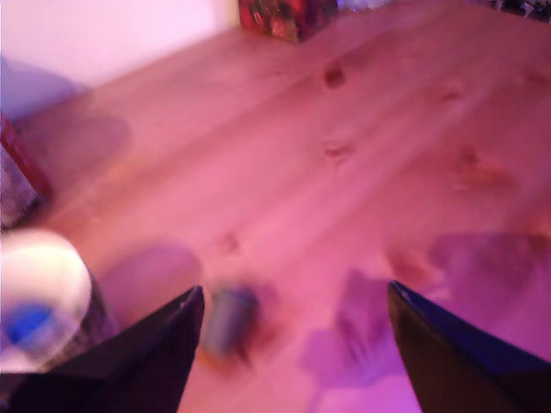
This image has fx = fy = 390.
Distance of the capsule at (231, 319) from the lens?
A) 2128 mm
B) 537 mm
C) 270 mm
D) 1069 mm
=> C
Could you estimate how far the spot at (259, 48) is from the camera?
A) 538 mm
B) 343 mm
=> A
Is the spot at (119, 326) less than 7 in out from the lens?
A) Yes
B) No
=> B
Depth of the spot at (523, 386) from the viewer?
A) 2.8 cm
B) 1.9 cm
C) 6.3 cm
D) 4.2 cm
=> C
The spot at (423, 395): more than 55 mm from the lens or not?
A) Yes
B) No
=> A
